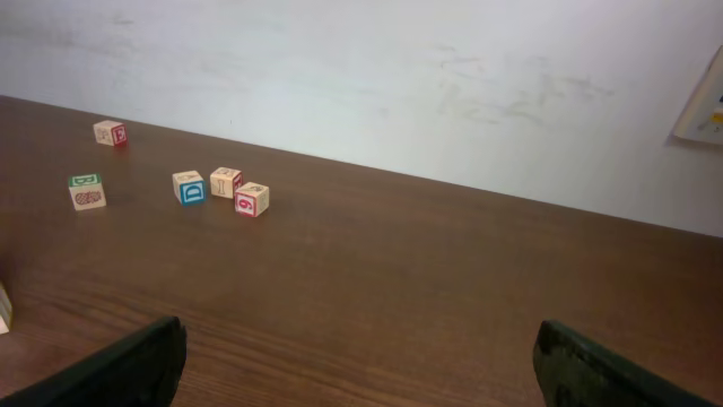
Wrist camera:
To bring the tool in line with the red-lettered block at pixel column 252, row 197, nudge it left.
Counting only the direction the gripper points, the red-lettered block at pixel column 252, row 197 is ahead of the jaw tips by 34 centimetres.
